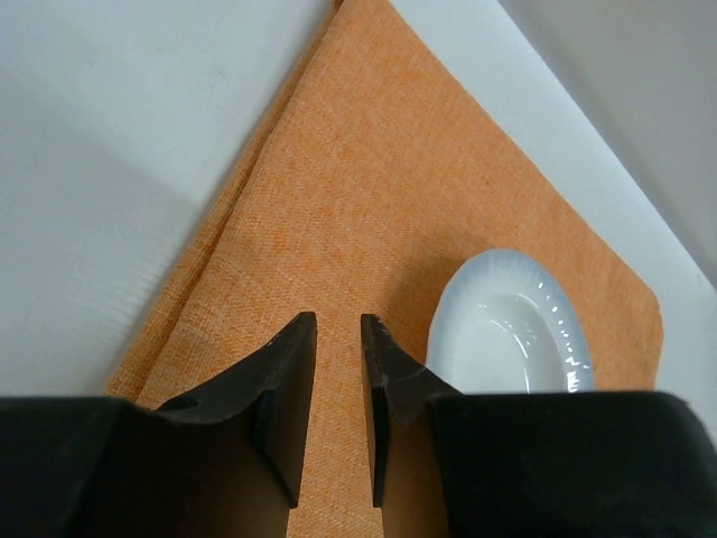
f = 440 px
viewer distance to the spot at pixel [85, 323]: 17.2 cm
straight-line distance the spot at pixel [212, 367] to the spot at pixel [649, 335]: 45.9 cm
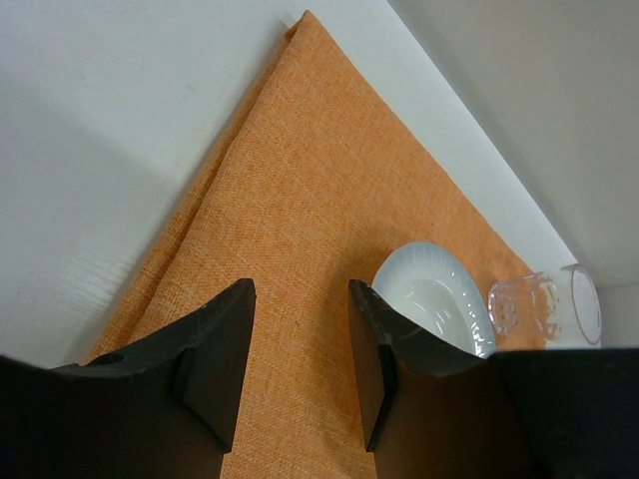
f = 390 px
viewer distance to the spot at pixel [482, 60]: 51.1 cm
straight-line distance the spot at pixel [307, 364] to the spot at pixel [536, 310]: 28.1 cm
